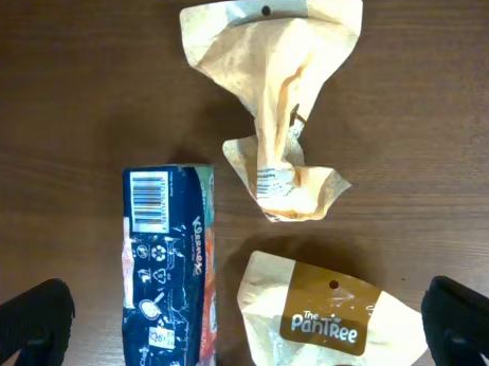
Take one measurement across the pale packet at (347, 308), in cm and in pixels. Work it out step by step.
True size ≈ 13.3 cm
Edge pixels: (240, 308), (412, 308)
Size in the image = 412 - 240 = 172 px
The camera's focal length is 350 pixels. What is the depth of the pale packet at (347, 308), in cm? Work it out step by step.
Depth = focal length × true size / size in the image = 350 × 13.3 / 172 = 27.1 cm
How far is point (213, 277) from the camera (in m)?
0.311
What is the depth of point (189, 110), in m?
0.328
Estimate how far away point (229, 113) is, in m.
0.321
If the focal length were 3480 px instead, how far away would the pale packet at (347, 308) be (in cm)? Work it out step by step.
Depth = focal length × true size / size in the image = 3480 × 13.3 / 172 = 269.1 cm
